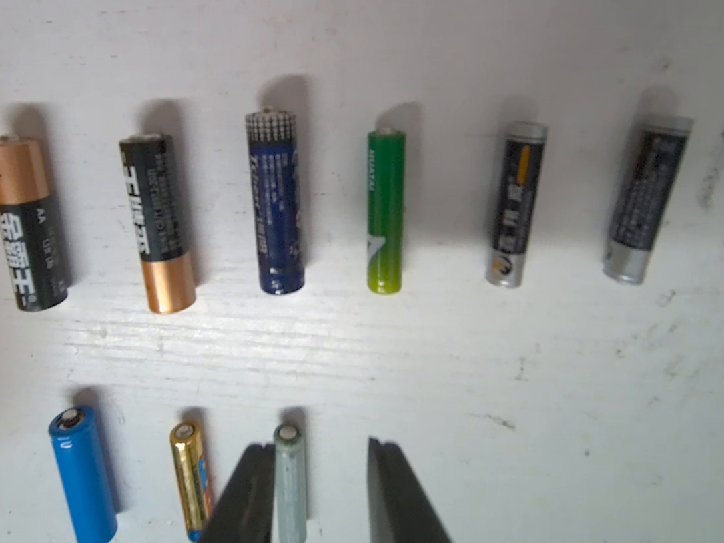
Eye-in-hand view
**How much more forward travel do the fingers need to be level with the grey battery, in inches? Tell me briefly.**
Roughly 1.3 inches ahead of the tips.

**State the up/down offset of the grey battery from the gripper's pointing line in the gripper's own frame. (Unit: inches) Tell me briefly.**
That's 2.3 inches down, gripper frame.

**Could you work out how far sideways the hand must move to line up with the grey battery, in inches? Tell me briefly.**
For the grey battery: 0.4 inches to the left.

